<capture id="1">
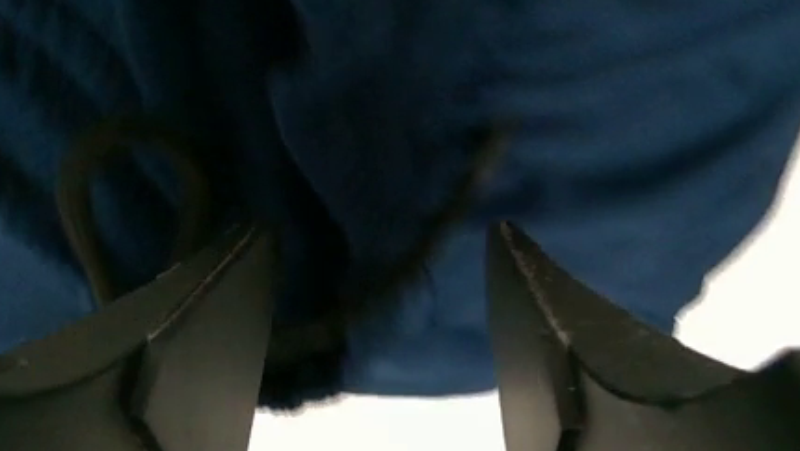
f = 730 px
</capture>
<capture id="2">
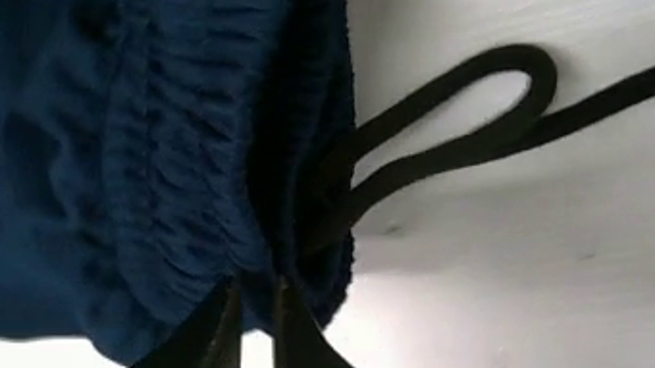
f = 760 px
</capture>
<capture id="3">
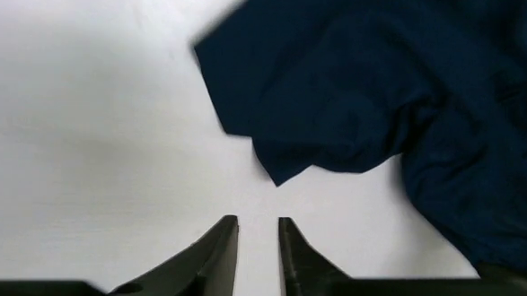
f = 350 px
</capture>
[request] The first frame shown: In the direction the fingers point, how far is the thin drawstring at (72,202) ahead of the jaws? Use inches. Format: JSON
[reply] {"estimate_in": 0.4}
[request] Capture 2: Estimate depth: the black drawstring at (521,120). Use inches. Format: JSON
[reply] {"estimate_in": 6.9}
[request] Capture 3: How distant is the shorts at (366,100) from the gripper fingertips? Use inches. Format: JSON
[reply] {"estimate_in": 9.8}
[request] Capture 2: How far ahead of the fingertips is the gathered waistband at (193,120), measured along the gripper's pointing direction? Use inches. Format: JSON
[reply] {"estimate_in": 1.4}
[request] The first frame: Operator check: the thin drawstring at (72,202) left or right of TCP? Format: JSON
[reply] {"estimate": "left"}
